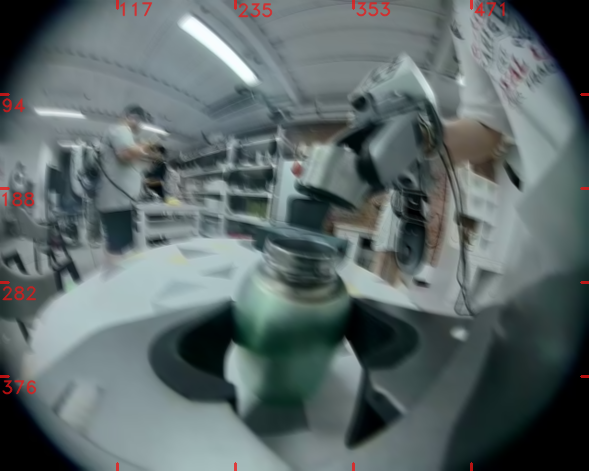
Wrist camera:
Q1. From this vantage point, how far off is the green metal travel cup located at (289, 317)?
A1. About 0.2 ft

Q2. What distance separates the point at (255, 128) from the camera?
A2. About 8.3 ft

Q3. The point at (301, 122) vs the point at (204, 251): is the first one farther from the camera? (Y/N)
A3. Y

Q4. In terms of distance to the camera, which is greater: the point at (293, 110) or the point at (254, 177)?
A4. The point at (254, 177)

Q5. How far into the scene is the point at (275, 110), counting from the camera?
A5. About 6.7 ft

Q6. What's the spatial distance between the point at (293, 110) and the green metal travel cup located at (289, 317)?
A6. About 9.1 ft

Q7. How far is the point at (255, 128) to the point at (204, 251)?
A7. About 10.6 ft

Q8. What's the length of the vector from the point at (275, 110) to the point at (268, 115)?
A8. About 0.7 ft

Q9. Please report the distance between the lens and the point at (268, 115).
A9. About 7.2 ft

